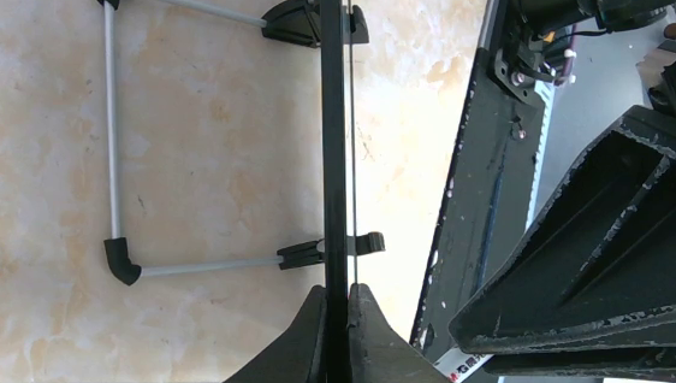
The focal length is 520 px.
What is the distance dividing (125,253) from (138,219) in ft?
0.07

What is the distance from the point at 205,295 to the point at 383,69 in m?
0.22

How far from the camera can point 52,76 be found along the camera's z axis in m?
0.26

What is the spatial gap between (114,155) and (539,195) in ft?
1.38

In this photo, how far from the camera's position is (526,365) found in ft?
0.51

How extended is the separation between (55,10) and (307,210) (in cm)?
17.8

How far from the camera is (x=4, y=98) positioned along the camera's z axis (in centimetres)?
24.1

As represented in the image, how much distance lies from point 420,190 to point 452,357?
0.868ft

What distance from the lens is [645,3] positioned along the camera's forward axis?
428mm

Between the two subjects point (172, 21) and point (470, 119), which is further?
point (470, 119)

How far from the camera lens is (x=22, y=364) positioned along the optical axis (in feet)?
0.76

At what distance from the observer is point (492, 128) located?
1.621ft

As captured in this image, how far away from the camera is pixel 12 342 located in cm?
23.2

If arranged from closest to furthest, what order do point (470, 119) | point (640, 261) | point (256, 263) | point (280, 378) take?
point (280, 378), point (640, 261), point (256, 263), point (470, 119)

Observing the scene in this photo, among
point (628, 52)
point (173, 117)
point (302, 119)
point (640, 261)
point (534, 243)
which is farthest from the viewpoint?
point (628, 52)

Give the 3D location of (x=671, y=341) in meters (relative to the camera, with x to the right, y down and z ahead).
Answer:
(0.080, 0.036, 0.121)

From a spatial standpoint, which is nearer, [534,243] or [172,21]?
[534,243]

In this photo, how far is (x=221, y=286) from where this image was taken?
0.30 metres

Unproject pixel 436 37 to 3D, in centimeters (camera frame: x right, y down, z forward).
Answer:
(8.4, -13.1, 45.5)

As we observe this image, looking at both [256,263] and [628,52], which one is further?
[628,52]

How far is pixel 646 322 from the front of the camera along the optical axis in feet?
0.39

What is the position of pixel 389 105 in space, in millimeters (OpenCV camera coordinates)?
(39, -66, 408)

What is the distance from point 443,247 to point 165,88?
0.833 ft
